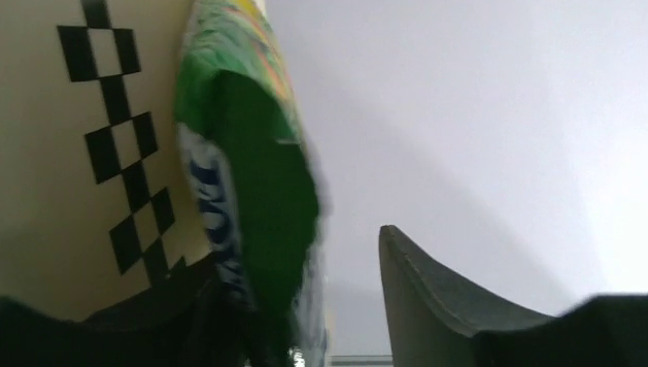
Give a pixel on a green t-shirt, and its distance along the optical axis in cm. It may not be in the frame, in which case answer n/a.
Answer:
n/a
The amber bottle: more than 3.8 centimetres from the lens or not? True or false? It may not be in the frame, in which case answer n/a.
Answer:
n/a
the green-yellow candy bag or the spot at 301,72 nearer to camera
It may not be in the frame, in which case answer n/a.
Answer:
green-yellow candy bag
